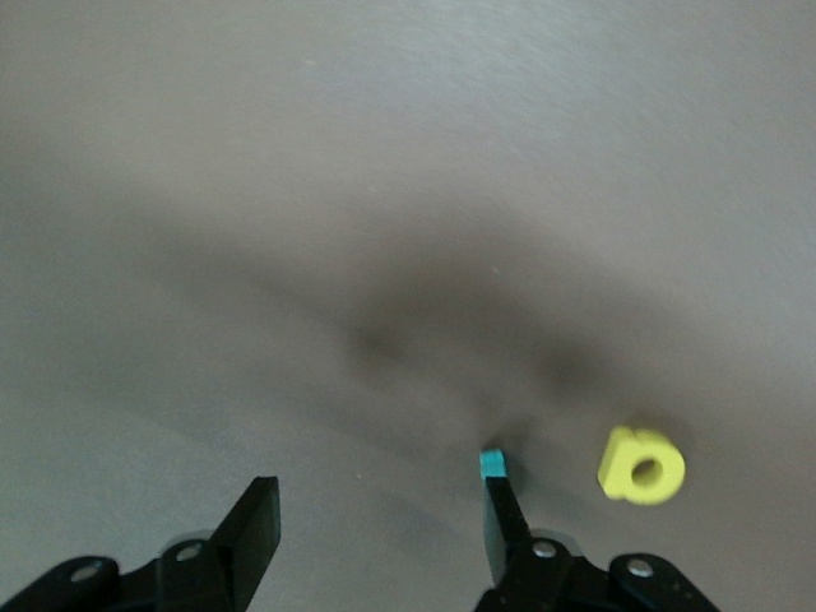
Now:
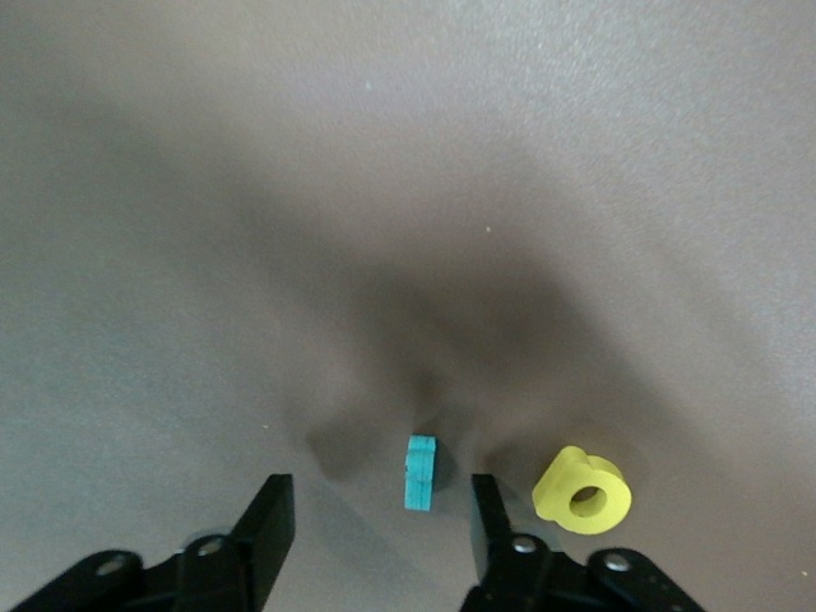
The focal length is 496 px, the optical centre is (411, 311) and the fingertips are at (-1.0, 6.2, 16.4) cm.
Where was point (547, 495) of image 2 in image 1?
[610, 475]
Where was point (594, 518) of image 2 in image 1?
[656, 488]
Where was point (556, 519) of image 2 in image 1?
[623, 495]
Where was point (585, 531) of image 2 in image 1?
[652, 501]
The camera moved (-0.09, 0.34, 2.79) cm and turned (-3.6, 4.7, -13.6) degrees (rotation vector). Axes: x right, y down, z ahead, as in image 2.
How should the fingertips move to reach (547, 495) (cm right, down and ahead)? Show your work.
In image 1: (610, 475)
Lens distortion: small
Without the rotation = (610, 475) rotated by (3.6, -4.7, 13.6) degrees = (523, 473)
Parallax in x = 523 − 547 = -24 px
Pixels from centre = 523 − 411 = 112 px
Depth = (focal length × move right − pixels from centre × move ahead) ÷ parallax = (496 × (-0.09) − 112 × 2.79) ÷ (-24) = (-44.64 − 312.48) ÷ (-24) = -357.12 ÷ (-24) = 14.9 cm
Right of the camera = (x − centre x) × depth ÷ focal length = (547 − 411) × 14.9 ÷ 496 = 4.1 cm
Down from the camera = (y − centre y) × depth ÷ focal length = (495 − 311) × 14.9 ÷ 496 = 5.5 cm
Offset = (right, down, depth) − fingertips = (4.1, 5.5, 14.9) − (-1.0, 6.2, 16.4) = (5.1, -0.7, -1.5) cm
Between the fingers? no
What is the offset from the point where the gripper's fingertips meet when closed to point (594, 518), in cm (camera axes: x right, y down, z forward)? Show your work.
In image 1: (656, 488)
Lens distortion: small
Without the rotation = (656, 488) rotated by (3.6, -4.7, 13.6) degrees = (561, 494)
Parallax in x = 561 − 594 = -33 px
Pixels from centre = 561 − 411 = 150 px
Depth = (focal length × move right − pixels from centre × move ahead) ÷ parallax = (496 × (-0.09) − 150 × 2.79) ÷ (-33) = (-44.64 − 418.5) ÷ (-33) = -463.14 ÷ (-33) = 14.0 cm
Right of the camera = (x − centre x) × depth ÷ focal length = (594 − 411) × 14.0 ÷ 496 = 5.2 cm
Down from the camera = (y − centre y) × depth ÷ focal length = (518 − 311) × 14.0 ÷ 496 = 5.8 cm
Offset = (right, down, depth) − fingertips = (5.2, 5.8, 14.0) − (-1.0, 6.2, 16.4) = (6.2, -0.4, -2.4) cm
Between the fingers? no
